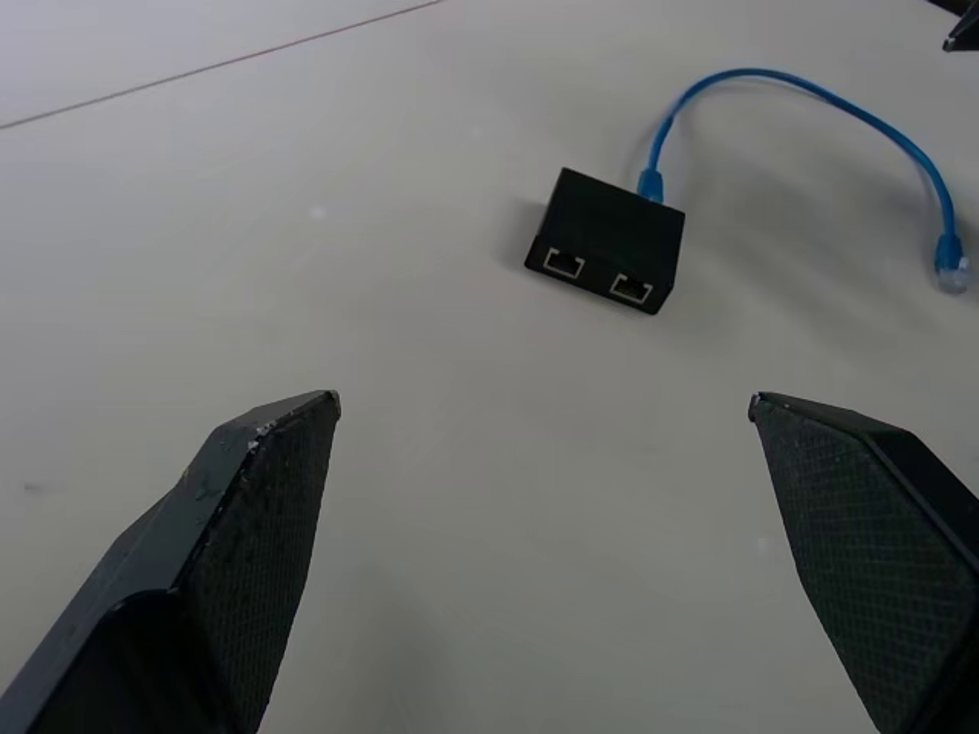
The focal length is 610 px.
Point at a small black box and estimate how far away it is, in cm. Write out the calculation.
Pixel: (606, 240)
Endpoints: (545, 217), (677, 266)
Size in the image = sqrt((677 - 545)**2 + (266 - 217)**2) = 141 px
True size ~ 5.4 cm
Depth = focal length * true size / size in the image = 610 * 5.4 / 141 = 23.4 cm
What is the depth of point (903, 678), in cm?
6.4
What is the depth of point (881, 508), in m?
0.068
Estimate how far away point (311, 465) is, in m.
0.089
